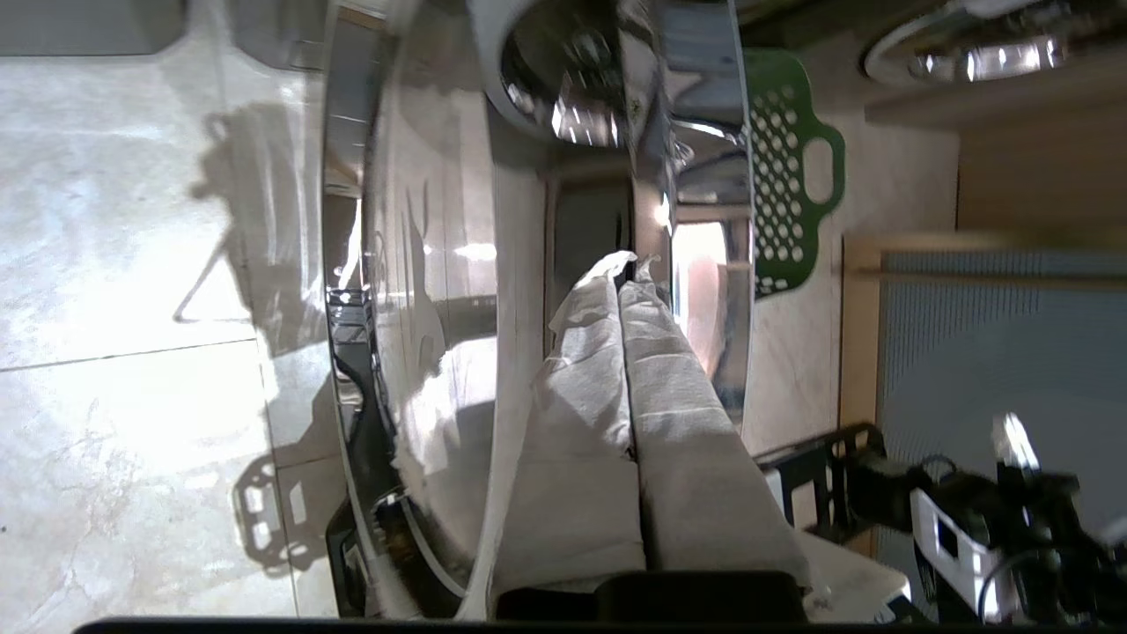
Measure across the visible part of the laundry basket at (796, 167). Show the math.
True size ≈ 38.5 cm
Endpoints: (792, 54), (802, 283)
Size in pixels = √((802 − 792)² + (283 − 54)²) = 229 px
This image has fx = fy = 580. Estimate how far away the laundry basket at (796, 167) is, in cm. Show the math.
Depth = focal length × true size / size in pixels = 580 × 38.5 / 229 = 97.5 cm
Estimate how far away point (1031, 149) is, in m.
1.591
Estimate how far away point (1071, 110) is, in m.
1.483
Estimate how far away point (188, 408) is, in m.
0.847
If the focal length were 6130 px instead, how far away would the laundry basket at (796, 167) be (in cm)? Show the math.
Depth = focal length × true size / size in pixels = 6130 × 38.5 / 229 = 1030.6 cm
